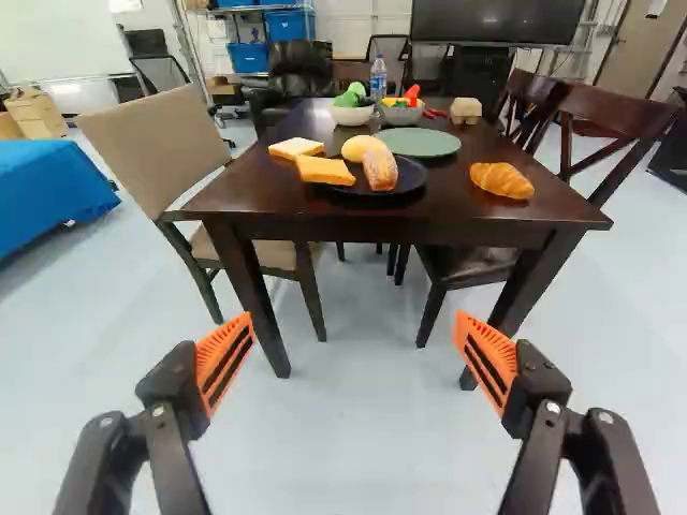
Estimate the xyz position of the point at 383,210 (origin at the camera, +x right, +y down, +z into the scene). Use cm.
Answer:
(5.2, -10.1, 45.4)

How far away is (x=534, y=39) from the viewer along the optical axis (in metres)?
2.698

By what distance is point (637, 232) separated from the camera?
5.353ft

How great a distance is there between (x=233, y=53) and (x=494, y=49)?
9.761ft

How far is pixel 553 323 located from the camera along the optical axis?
43.20 inches

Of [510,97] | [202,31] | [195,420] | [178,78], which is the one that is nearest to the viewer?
[195,420]

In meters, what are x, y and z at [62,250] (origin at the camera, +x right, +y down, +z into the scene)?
(-1.734, -0.102, 1.468)

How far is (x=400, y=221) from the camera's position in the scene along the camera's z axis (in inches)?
17.54

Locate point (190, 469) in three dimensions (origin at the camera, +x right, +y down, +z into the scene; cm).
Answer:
(-5.6, 6.9, 8.6)

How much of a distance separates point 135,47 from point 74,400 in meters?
4.514

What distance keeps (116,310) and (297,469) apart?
105.3 cm

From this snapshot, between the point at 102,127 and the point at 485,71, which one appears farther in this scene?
the point at 485,71

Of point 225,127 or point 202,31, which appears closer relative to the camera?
point 202,31

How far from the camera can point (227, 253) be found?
52.3 cm

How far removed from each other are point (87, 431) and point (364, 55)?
4.130 meters

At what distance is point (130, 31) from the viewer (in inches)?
122.05

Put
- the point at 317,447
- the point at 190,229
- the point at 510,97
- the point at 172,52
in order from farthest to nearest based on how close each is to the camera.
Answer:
the point at 172,52 → the point at 190,229 → the point at 510,97 → the point at 317,447

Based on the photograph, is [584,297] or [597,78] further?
[597,78]

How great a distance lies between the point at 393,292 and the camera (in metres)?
1.209

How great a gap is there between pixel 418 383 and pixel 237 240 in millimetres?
753

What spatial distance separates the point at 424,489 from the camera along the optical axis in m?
0.689

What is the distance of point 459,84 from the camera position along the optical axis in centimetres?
299.3

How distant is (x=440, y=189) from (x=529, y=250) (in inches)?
9.16
